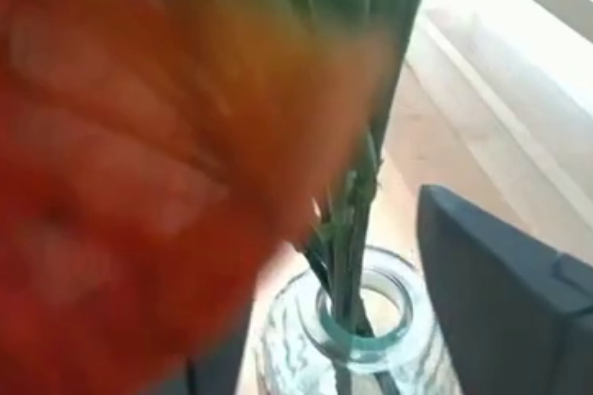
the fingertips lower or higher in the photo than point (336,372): Higher
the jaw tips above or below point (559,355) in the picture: Above
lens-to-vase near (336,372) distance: 0.136 m
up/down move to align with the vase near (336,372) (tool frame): Down by 0.053 m
